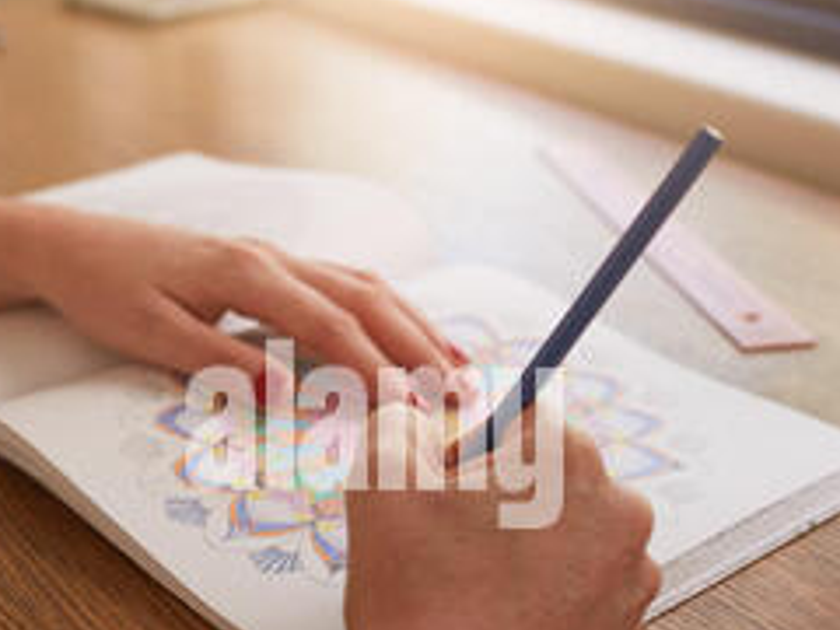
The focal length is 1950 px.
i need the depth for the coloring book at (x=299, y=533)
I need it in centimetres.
68.6cm

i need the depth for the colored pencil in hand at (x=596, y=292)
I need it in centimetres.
62.5cm

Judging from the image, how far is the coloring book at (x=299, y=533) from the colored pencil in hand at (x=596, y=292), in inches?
5.5in

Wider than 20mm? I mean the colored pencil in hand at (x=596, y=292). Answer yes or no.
No

